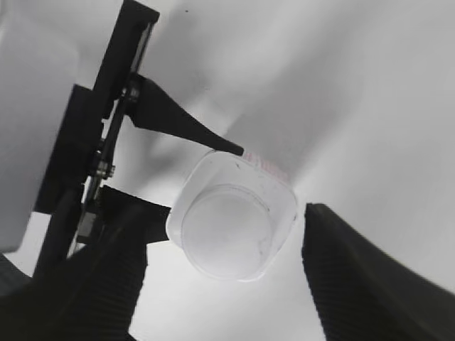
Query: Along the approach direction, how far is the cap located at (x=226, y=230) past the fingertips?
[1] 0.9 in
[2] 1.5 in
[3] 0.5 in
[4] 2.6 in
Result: [1]
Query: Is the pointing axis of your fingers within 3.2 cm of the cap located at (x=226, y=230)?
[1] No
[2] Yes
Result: [2]
